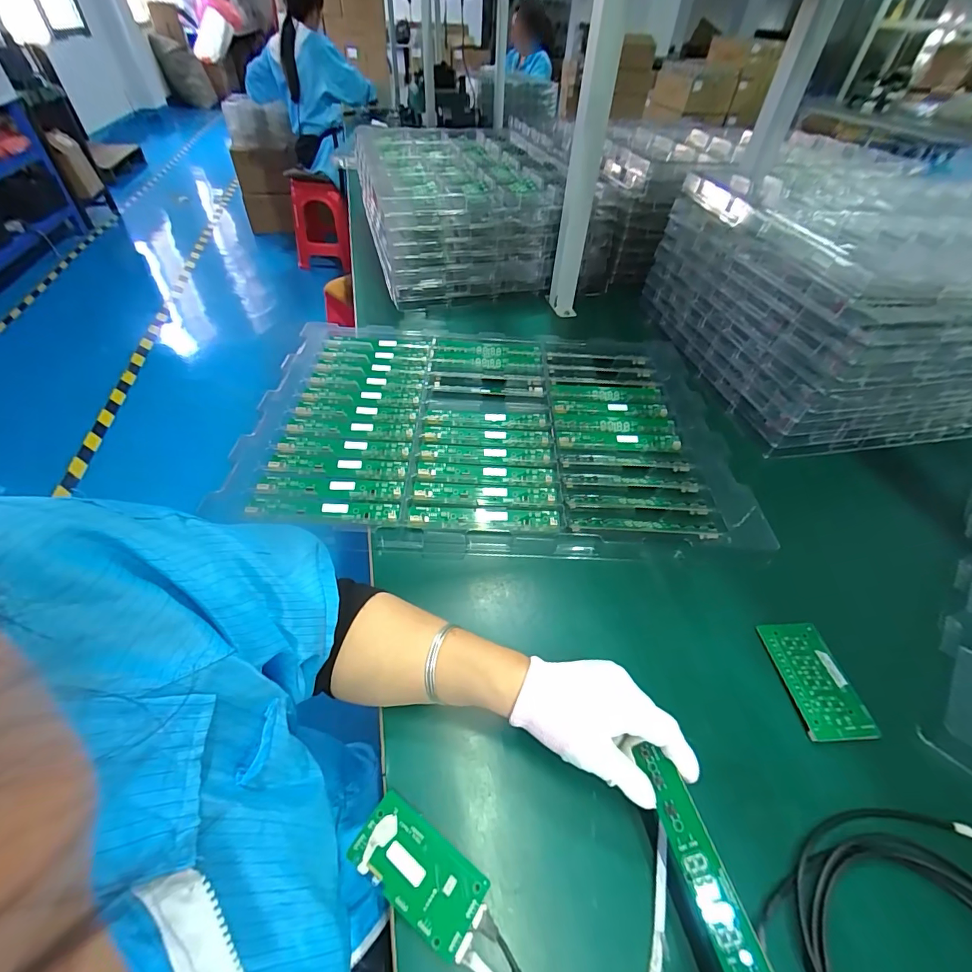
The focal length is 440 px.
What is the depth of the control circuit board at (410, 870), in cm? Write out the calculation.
Endpoints: (352, 842), (490, 971)
Physical size ~ 13.6 cm
Size in the image = sqrt((490 - 352)**2 + (971 - 842)**2) = 189 px
Depth = focal length * physical size / size in the image = 440 * 13.6 / 189 = 31.7 cm
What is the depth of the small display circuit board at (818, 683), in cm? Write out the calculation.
Endpoints: (788, 623), (848, 742)
Physical size ~ 12.7 cm
Size in the image = sqrt((848 - 788)**2 + (742 - 623)**2) = 133 px
Depth = focal length * physical size / size in the image = 440 * 12.7 / 133 = 42.0 cm
